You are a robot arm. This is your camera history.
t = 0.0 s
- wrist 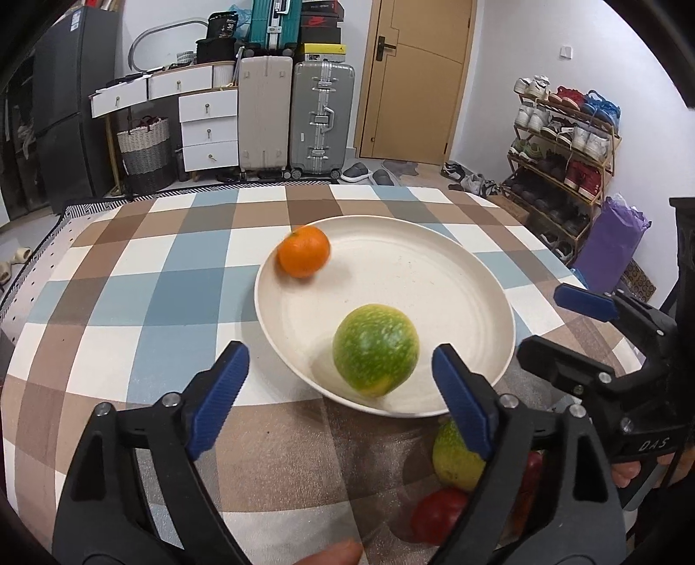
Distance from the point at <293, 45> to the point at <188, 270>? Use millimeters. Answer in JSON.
{"value_mm": 1548}

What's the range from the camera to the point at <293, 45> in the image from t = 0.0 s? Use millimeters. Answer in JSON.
{"value_mm": 1082}

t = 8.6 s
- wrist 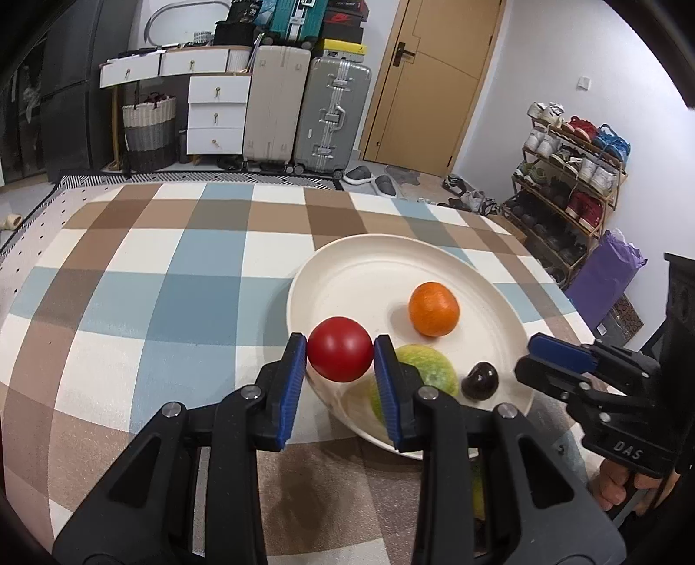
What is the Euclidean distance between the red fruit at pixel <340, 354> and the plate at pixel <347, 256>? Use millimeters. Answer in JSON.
{"value_mm": 122}

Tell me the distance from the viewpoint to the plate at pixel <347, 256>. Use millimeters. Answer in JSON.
{"value_mm": 225}

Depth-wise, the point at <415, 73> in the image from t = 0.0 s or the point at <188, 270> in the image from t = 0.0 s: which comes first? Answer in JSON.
{"value": "point at <188, 270> in the image from t = 0.0 s"}

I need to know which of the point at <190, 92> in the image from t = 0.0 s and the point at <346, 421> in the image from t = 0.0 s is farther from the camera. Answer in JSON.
{"value": "point at <190, 92> in the image from t = 0.0 s"}

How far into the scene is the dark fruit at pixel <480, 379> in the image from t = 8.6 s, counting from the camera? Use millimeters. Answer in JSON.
{"value_mm": 151}

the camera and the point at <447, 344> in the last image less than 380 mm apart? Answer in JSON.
{"value": true}

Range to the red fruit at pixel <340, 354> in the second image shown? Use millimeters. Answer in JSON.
{"value_mm": 114}

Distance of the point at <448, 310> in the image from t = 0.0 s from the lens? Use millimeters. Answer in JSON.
{"value_mm": 209}

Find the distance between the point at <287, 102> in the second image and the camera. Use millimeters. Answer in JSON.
{"value_mm": 1228}

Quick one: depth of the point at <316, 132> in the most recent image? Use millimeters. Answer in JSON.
{"value_mm": 1366}

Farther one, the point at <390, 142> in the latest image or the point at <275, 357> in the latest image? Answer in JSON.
{"value": "point at <390, 142> in the latest image"}

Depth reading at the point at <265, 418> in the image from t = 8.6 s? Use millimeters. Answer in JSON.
{"value_mm": 71}

